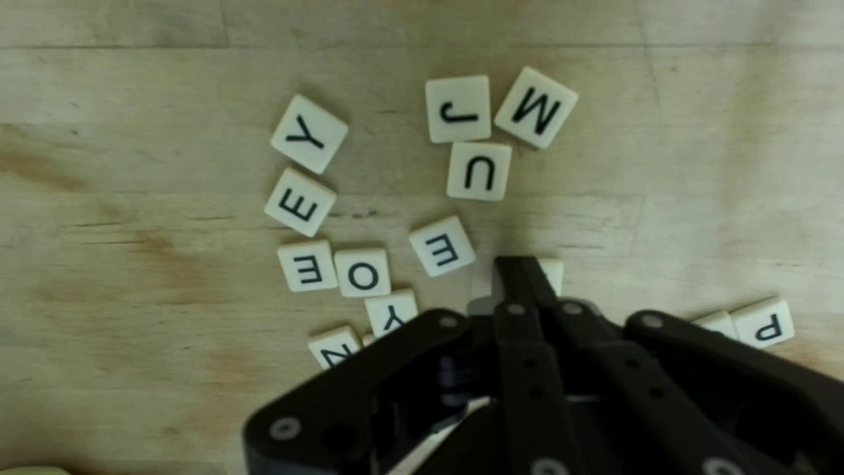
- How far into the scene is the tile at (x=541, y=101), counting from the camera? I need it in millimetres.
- 142 mm
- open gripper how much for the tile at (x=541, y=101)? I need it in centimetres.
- 1.9 cm
